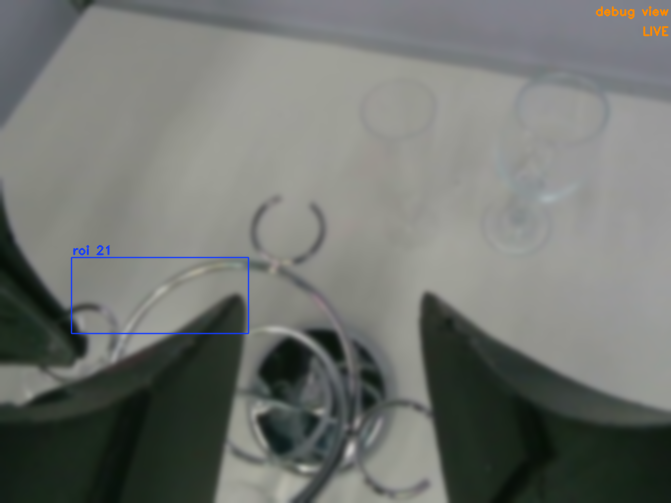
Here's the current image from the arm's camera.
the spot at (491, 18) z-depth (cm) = 54.8
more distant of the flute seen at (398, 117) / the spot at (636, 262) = spot at (636, 262)
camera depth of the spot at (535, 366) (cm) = 9.2
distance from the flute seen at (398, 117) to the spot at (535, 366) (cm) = 29.9
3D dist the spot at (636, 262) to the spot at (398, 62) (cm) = 37.0
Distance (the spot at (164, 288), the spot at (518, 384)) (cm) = 25.0
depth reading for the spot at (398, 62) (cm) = 61.2
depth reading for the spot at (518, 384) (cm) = 8.2
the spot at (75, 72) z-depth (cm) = 71.8
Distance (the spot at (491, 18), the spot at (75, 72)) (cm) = 60.7
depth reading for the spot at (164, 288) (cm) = 29.1
